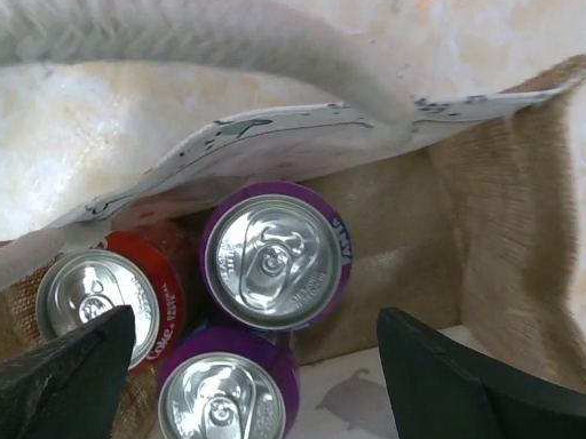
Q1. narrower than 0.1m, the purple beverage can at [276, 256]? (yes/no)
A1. yes

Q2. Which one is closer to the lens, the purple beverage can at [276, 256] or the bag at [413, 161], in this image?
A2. the purple beverage can

